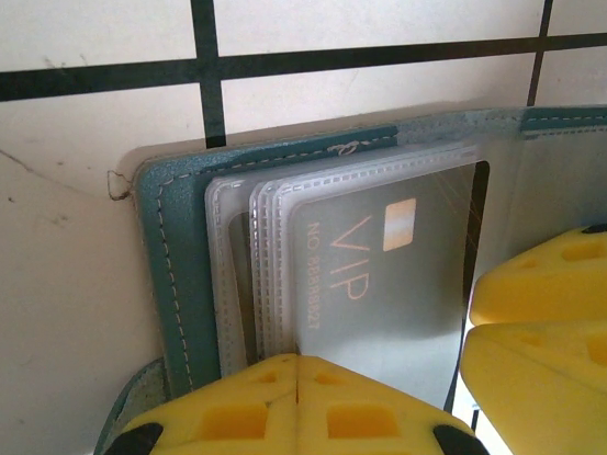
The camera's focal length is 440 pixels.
**Question:** At what distance from the camera does point 284,173 appear?
**Answer:** About 3.1 inches.

**Question:** At what distance from the camera does point 104,420 appear?
**Answer:** About 3.4 inches.

**Question:** At what distance from the camera does point 440,209 appear?
**Answer:** About 4.0 inches.

**Question:** At what distance from the camera does point 128,127 appear?
**Answer:** About 2.7 inches.

**Question:** At what distance from the camera does point 441,352 appear?
**Answer:** About 4.8 inches.

**Question:** At what distance from the camera does point 441,218 appear?
**Answer:** About 4.1 inches.

**Question:** depth of point 491,283
**Answer:** About 4.6 inches.

**Question:** Estimate how far point 440,209 lies from point 441,218 in the physical scene.
**Answer:** About 0.1 inches.

